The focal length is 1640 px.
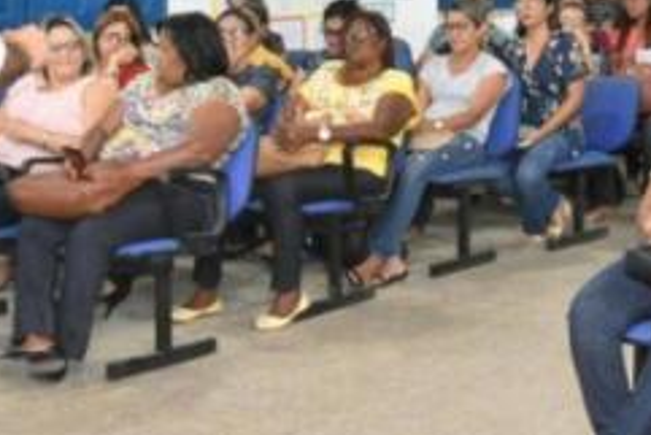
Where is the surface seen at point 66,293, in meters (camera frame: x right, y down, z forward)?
(-0.78, 0.23, 5.00)

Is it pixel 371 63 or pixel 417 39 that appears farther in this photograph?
pixel 417 39

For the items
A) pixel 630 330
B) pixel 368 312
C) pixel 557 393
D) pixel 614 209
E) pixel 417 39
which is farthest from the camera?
pixel 417 39

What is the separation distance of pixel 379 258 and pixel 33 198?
6.26 feet

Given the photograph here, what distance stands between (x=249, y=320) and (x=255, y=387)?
0.92m

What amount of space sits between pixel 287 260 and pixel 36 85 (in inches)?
42.8

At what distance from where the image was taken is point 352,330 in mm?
5765

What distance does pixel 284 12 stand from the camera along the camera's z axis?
899 cm

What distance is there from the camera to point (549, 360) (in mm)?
5274

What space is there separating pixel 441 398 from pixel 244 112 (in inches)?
48.3

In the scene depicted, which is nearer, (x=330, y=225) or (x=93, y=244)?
(x=93, y=244)

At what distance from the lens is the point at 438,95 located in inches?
274

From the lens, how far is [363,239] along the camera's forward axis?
664cm

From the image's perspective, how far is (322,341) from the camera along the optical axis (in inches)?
221

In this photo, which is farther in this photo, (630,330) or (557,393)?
(557,393)

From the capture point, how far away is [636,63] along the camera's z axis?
28.9 feet

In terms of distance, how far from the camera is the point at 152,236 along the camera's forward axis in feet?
17.0

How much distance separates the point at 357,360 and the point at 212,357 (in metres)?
0.48

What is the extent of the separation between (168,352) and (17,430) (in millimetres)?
806

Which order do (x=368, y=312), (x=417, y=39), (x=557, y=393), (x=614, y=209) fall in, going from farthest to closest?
(x=417, y=39)
(x=614, y=209)
(x=368, y=312)
(x=557, y=393)

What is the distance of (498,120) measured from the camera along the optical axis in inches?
271

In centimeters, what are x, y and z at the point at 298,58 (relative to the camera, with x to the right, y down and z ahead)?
(-14, -83, 850)

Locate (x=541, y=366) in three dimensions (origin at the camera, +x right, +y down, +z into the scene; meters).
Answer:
(0.69, 0.47, 5.21)
